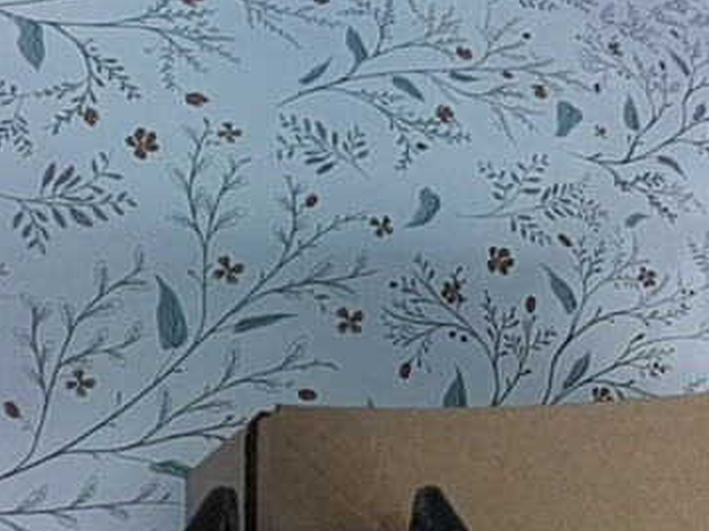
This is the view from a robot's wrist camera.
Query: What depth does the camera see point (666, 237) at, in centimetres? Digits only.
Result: 40.5
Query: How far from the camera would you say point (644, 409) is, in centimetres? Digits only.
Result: 13.6
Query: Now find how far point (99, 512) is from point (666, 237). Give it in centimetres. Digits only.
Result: 36.0
